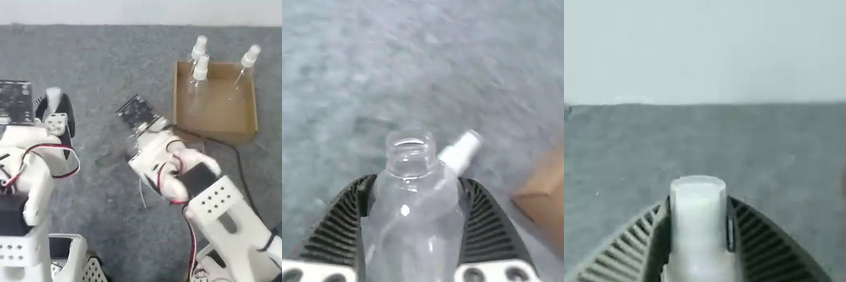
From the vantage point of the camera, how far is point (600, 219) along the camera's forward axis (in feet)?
1.12

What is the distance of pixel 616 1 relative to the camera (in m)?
0.41

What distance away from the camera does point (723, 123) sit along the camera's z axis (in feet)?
1.37

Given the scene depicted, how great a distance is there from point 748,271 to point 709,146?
1.002 ft

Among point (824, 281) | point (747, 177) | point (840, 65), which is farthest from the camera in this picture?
point (840, 65)

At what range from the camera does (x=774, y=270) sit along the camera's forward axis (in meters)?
0.09

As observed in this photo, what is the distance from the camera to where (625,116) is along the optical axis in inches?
16.96

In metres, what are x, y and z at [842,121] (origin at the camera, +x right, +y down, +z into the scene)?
(0.159, -0.022, 0.414)

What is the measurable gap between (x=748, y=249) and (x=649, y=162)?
29.3 cm

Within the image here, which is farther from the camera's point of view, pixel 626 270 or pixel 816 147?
pixel 816 147

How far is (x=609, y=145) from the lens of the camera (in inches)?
15.74

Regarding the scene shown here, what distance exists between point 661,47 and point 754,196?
0.713ft

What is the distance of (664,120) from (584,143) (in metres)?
0.09

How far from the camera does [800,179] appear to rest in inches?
14.21

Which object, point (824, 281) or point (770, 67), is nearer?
point (824, 281)

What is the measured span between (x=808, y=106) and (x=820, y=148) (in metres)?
0.07

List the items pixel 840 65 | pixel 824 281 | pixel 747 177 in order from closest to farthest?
pixel 824 281
pixel 747 177
pixel 840 65

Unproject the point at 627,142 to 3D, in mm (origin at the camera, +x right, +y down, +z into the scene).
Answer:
(-85, 2, 402)

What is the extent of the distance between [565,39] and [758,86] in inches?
9.59

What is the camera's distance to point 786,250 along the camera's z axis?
0.10 meters

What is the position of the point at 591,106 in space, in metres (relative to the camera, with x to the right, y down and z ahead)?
(-0.138, -0.042, 0.445)

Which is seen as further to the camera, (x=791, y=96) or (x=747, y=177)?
(x=791, y=96)

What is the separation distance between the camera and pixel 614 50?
0.45 meters
